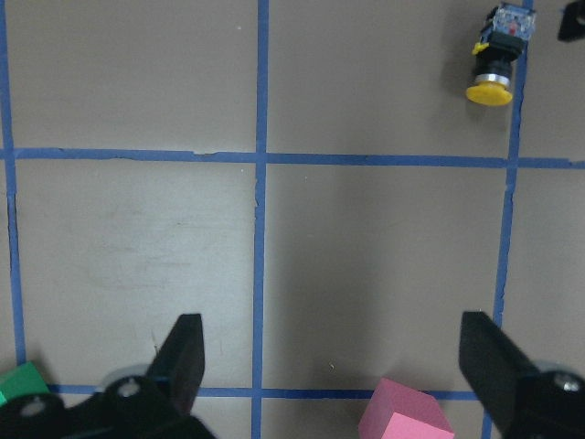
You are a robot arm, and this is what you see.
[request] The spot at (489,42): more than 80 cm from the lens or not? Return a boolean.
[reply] false
